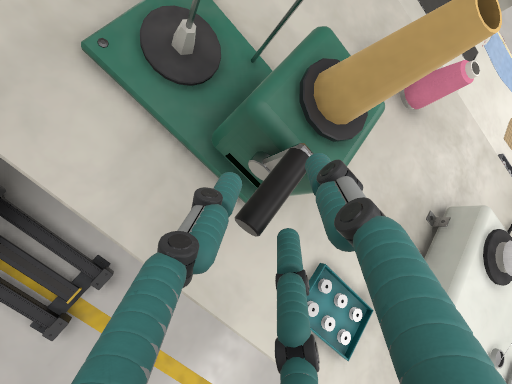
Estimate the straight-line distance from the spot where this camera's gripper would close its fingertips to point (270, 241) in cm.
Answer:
23.0

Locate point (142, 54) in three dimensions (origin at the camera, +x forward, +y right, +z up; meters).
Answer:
(0.319, -0.136, 0.165)

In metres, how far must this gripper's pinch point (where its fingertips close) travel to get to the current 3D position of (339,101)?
0.115

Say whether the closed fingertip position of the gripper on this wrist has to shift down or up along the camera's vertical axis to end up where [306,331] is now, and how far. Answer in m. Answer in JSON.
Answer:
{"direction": "down", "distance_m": 0.054}

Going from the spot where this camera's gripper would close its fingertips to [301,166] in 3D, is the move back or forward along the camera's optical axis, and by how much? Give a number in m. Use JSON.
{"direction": "forward", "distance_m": 0.029}

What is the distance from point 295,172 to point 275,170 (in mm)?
15

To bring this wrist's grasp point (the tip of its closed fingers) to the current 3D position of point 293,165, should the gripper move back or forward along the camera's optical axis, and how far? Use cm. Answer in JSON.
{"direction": "forward", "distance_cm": 2.7}

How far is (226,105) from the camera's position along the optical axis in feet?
1.181

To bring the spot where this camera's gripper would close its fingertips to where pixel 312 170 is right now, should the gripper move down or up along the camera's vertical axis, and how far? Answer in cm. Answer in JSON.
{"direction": "up", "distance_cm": 2.0}

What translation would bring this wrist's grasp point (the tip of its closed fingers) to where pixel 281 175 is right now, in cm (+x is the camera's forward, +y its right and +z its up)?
(2.3, 0.4, 2.0)

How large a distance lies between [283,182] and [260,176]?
93mm

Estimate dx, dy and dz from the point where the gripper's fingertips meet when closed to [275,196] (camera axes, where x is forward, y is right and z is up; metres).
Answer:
(0.018, 0.000, 0.005)

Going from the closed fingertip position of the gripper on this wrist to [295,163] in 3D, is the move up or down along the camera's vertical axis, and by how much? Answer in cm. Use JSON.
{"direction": "up", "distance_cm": 2.9}

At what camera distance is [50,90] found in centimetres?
28.9

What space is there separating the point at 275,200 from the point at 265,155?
8.8 centimetres

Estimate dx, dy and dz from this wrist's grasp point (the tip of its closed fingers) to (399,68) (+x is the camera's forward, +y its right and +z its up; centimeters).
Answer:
(1.1, 8.2, 9.1)

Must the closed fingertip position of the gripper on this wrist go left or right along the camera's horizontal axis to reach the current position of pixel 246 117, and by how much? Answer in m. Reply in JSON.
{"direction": "left", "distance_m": 0.022}

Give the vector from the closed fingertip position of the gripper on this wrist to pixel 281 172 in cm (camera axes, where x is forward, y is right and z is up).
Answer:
(2.4, 0.4, 2.2)

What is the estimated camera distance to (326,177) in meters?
0.122

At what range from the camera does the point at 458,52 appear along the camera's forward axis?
15.8 centimetres
